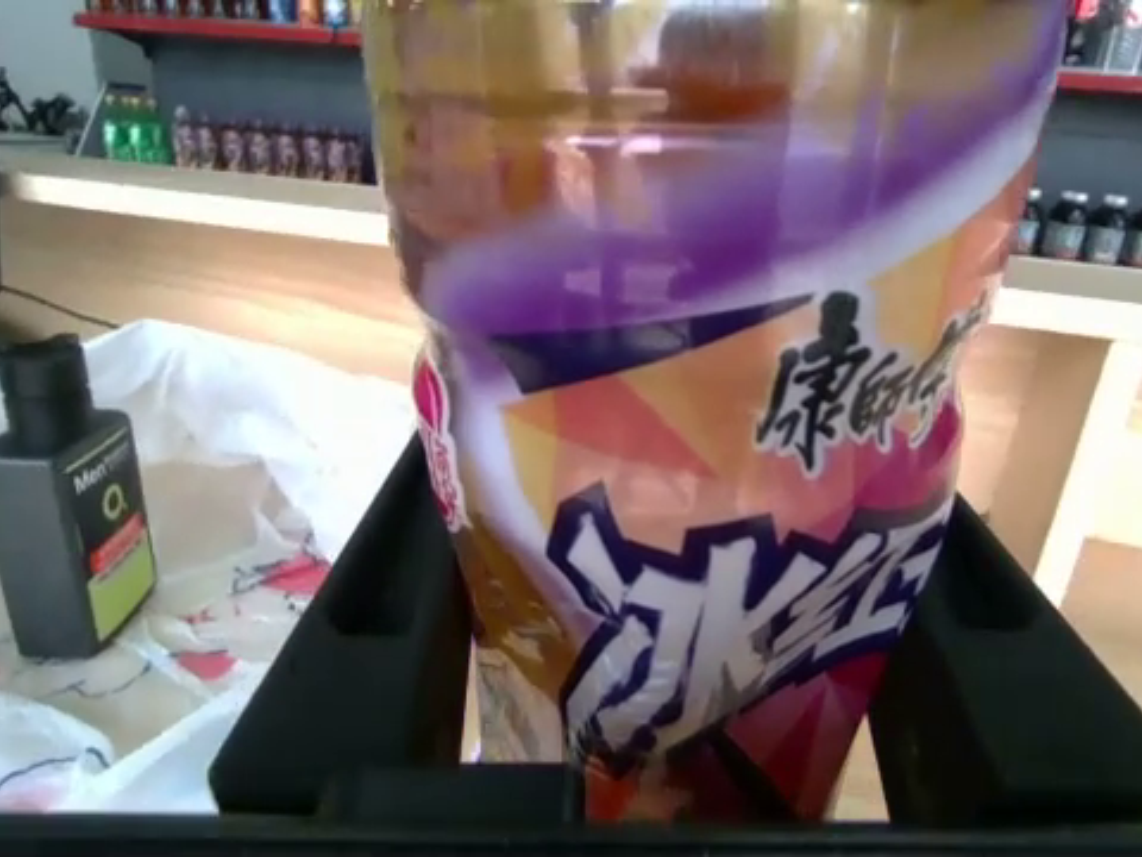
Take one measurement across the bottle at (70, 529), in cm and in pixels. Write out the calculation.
True size ≈ 13.8 cm
Endpoints: (27, 346), (99, 651)
Size in pixels = √((99 - 27)² + (651 - 346)²) = 313 px
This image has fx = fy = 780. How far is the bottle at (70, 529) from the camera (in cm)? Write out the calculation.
Depth = focal length × true size / size in pixels = 780 × 13.8 / 313 = 34.4 cm
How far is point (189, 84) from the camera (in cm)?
198.2
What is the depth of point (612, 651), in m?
0.076
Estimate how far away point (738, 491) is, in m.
0.067
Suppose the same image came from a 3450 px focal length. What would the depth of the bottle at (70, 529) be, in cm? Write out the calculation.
Depth = focal length × true size / size in pixels = 3450 × 13.8 / 313 = 152.1 cm
